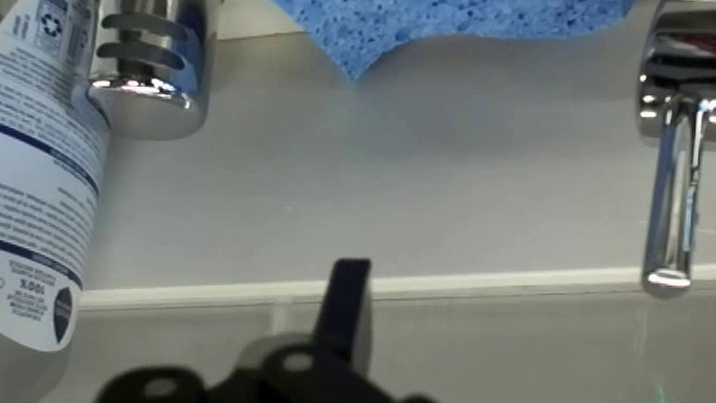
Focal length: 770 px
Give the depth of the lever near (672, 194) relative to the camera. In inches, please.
7 in
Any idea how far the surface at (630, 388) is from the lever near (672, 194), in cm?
9 cm
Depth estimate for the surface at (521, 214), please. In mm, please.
255 mm
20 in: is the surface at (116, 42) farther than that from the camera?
No
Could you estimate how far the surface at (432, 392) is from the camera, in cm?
25 cm
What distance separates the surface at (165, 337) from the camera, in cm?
28 cm
